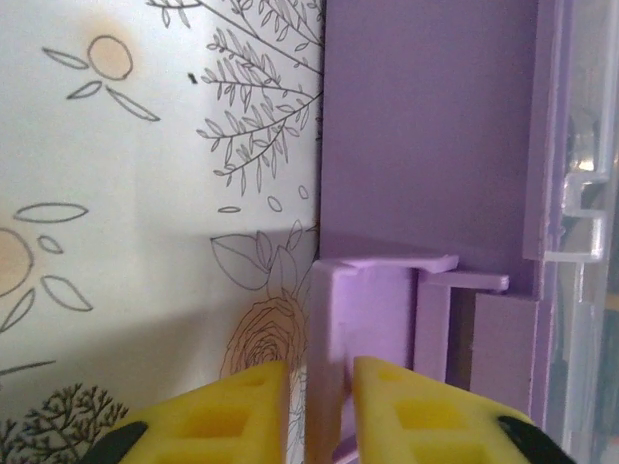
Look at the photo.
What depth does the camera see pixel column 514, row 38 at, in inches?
About 3.8 inches

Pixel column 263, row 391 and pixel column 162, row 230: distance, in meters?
About 0.040 meters

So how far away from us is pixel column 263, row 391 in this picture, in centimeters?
About 7.5 centimeters

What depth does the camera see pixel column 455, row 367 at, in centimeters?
About 10.5 centimeters

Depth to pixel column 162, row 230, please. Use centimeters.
About 8.5 centimeters

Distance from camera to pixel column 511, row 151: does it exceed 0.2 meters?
No

